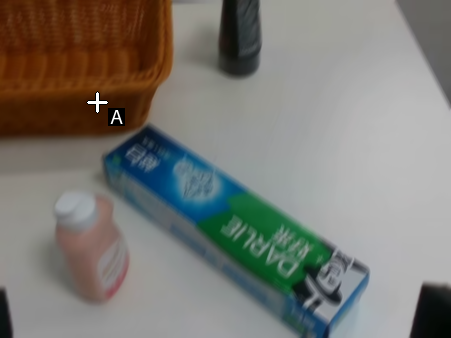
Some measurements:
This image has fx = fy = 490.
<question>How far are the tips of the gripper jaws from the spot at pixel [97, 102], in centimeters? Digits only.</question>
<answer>35.9</answer>
